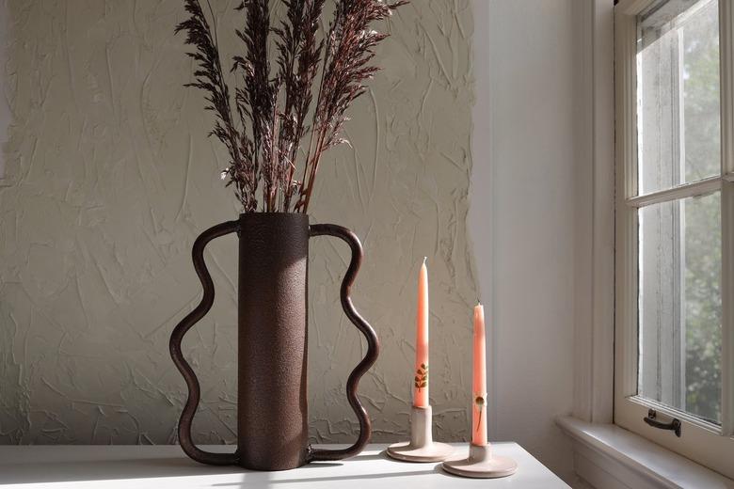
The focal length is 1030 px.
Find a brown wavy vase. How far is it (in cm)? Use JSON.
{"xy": [272, 342], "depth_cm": 146.7}
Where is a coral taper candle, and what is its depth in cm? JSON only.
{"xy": [421, 342], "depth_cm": 153.6}
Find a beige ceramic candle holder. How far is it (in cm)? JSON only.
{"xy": [481, 464], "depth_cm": 147.1}
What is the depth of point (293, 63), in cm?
145.6
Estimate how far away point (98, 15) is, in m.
1.757
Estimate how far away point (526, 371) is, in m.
1.779
